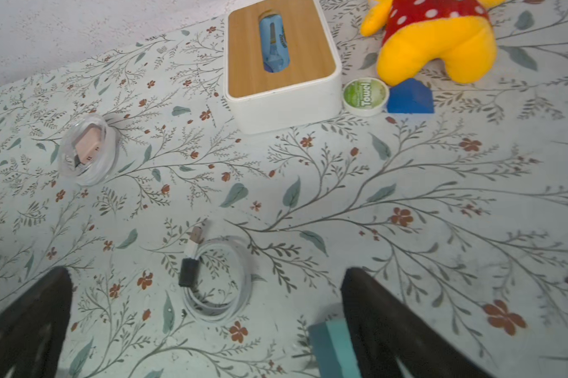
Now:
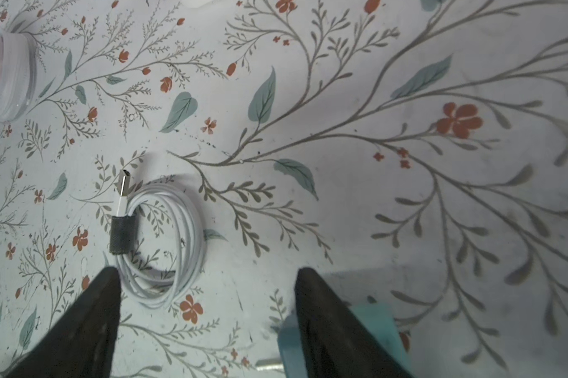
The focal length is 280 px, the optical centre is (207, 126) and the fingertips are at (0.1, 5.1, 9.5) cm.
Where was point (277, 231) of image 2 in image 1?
[302, 275]
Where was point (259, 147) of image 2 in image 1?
[290, 222]
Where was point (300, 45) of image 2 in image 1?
[315, 166]
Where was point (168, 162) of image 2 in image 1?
[224, 227]
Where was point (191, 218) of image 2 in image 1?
[243, 264]
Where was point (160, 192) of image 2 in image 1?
[224, 243]
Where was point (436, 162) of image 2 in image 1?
[392, 238]
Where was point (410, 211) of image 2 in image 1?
[380, 265]
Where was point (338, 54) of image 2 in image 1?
[336, 174]
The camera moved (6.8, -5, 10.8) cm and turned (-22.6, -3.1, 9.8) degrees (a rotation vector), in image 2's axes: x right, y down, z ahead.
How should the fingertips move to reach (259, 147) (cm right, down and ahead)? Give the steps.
Same point in image 1: (290, 222)
Lens distortion: small, but non-square pixels can throw off triangulation
Depth by eye: about 16.6 cm
Right of the camera = (x - centre x) * depth / focal length = (259 - 207) * 16.6 / 280 = 3.1 cm
Down from the camera = (y - centre y) * depth / focal length = (147 - 126) * 16.6 / 280 = 1.2 cm
From the fingertips = (right, down, depth) - fingertips = (3.1, 1.2, 16.6) - (0.1, 5.1, 9.5) = (3.0, -3.9, 7.1) cm
Between the fingers? no
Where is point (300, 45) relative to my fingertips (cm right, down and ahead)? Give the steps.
Same point in image 1: (315, 166)
Lens distortion: small
With the camera's turn undone = (315, 166) rotated by (22.6, 3.1, -9.8) degrees = (333, 32)
Disparity in x = 333 - 300 = 33 px
Pixels from centre = 333 - 207 = 126 px
Depth = (focal length * move right - pixels from centre * move ahead) / disparity = (280 * 6.8 - 126 * 10.8) / 33 = (1904 - 1360.8) / 33 = 543.2 / 33 = 16.5 cm
Right of the camera: about 5.4 cm
Down from the camera: about -4.4 cm
From the fingertips = (right, down, depth) - fingertips = (5.4, -4.4, 16.5) - (0.1, 5.1, 9.5) = (5.3, -9.5, 7.0) cm
Between the fingers? no
